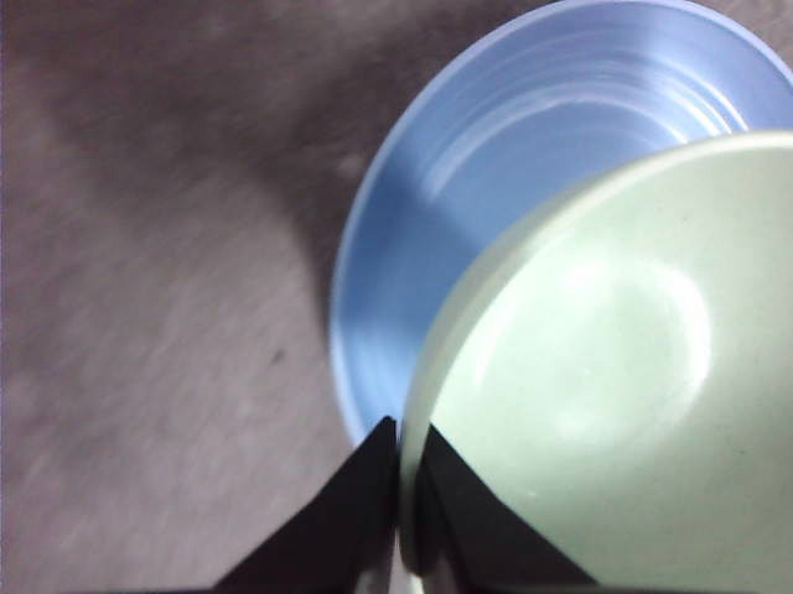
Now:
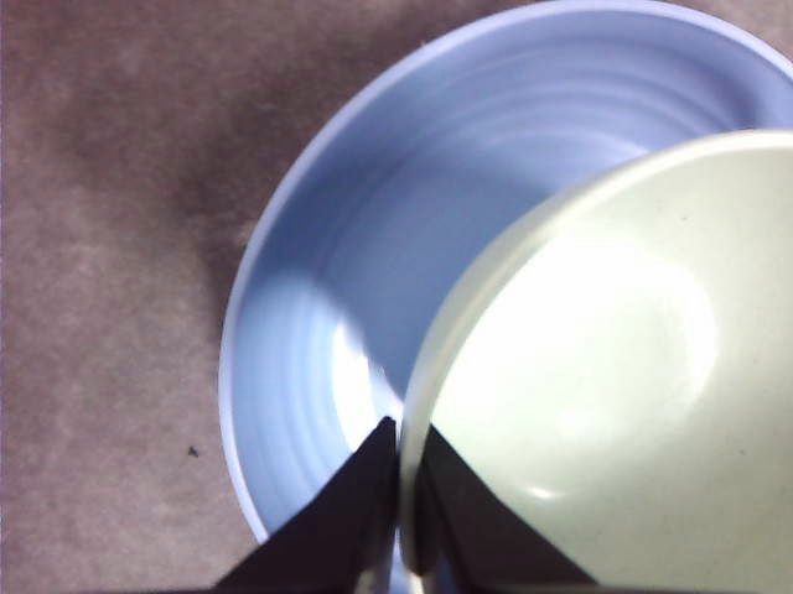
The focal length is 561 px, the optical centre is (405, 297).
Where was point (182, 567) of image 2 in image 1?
[258, 464]
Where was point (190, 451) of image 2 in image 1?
[278, 353]
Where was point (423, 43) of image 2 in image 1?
[505, 21]
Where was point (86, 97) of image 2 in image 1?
[231, 33]
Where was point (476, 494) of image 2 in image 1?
on the gripper
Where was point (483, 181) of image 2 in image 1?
[544, 137]
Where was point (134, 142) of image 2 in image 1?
[266, 76]
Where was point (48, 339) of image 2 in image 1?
[171, 242]
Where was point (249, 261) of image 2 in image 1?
[371, 176]
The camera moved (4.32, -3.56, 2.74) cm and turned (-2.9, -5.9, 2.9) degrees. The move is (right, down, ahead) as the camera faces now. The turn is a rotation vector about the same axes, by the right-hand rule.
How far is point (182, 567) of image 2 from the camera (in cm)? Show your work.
Match in image 1: (258, 464)
Lens distortion: small
Without the rotation = (258, 464) rotated by (2.9, 5.9, -2.9) degrees = (327, 436)
Parallax in x = 327 - 182 = 145 px
Pixels from centre = 327 - 405 = -78 px
Depth = (focal length * move right - pixels from centre * move ahead) / parallax = (561 * 4.32 - (-78) * 2.74) / 145 = (2423.52 - (-213.72)) / 145 = 2637.24 / 145 = 18.2 cm
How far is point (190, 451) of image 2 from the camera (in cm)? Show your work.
Match in image 1: (278, 353)
Lens distortion: small
Without the rotation = (278, 353) rotated by (2.9, 5.9, -2.9) degrees = (340, 328)
Parallax in x = 340 - 190 = 150 px
Pixels from centre = 340 - 405 = -65 px
Depth = (focal length * move right - pixels from centre * move ahead) / parallax = (561 * 4.32 - (-65) * 2.74) / 150 = (2423.52 - (-178.1)) / 150 = 2601.62 / 150 = 17.3 cm
